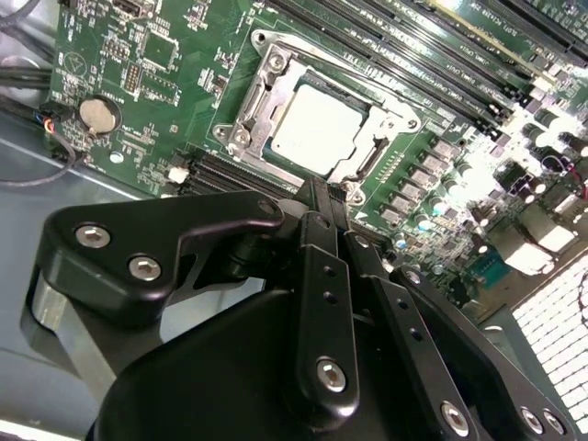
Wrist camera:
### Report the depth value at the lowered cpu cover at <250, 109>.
19.7 cm.

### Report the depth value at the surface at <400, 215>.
23.6 cm.

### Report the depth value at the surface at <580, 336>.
18.7 cm.

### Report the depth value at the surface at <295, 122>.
19.9 cm.

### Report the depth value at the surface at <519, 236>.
21.6 cm.

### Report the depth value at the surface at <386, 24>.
17.4 cm.

